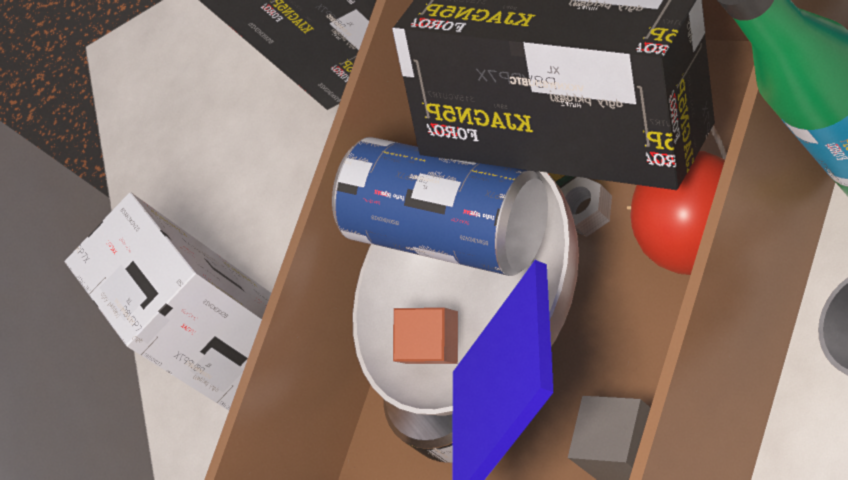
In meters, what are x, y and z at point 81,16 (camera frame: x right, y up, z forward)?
(-0.505, 0.329, 3.343)

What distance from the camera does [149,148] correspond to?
173.6 centimetres

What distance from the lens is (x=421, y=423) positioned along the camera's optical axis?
1.44 metres

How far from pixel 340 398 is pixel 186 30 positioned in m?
0.41

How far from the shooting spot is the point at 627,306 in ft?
4.72

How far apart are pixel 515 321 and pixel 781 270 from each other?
16.6cm

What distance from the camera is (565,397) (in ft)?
4.70

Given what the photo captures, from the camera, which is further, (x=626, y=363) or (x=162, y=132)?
(x=162, y=132)

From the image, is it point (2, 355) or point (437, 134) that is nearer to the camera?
point (437, 134)

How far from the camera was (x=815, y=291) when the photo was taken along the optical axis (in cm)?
137.4

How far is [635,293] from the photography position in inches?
56.65

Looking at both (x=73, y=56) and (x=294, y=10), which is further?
(x=73, y=56)

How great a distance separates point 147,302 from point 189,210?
27.0cm

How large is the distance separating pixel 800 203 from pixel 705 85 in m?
0.09

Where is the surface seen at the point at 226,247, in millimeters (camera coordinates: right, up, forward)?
(-143, -5, 1648)

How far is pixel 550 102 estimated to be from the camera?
4.374 feet

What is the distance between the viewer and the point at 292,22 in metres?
1.57

